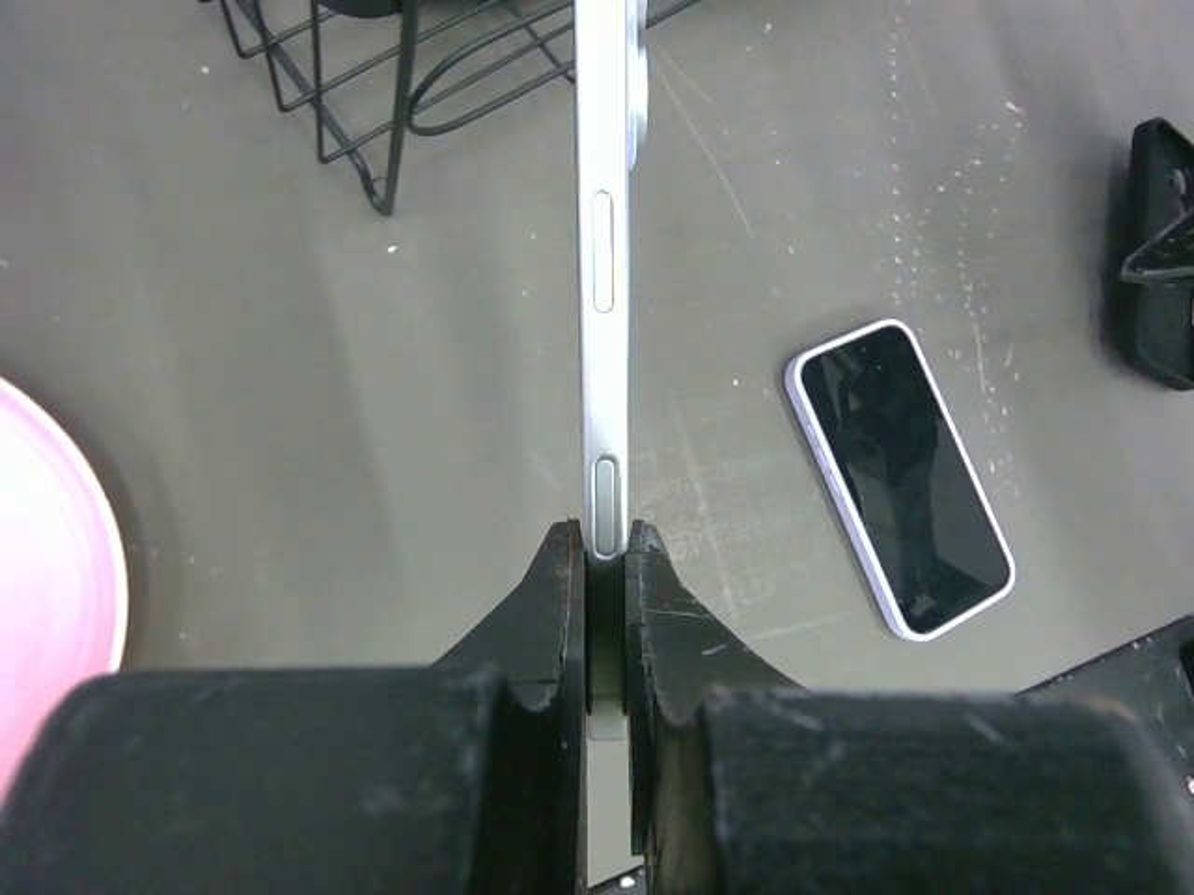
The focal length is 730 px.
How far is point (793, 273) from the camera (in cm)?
37.0
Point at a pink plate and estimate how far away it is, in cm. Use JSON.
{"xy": [64, 578], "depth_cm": 25.7}
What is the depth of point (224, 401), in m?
0.289
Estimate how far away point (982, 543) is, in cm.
36.4
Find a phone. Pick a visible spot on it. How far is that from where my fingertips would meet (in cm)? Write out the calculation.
Where the fingertips would meet: at (611, 542), depth ≈ 14.9 cm
Phone: at (868, 405), depth ≈ 35.8 cm
Ahead = object depth - fingertip depth = 35.8 - 14.9 = 20.9 cm
Right of the fingertips ≈ 12.8 cm
Down from the fingertips ≈ -4.0 cm
Distance = √(ahead² + right² + down²) = √(20.9² + 12.8² + (-4.0)²) = 24.8 cm
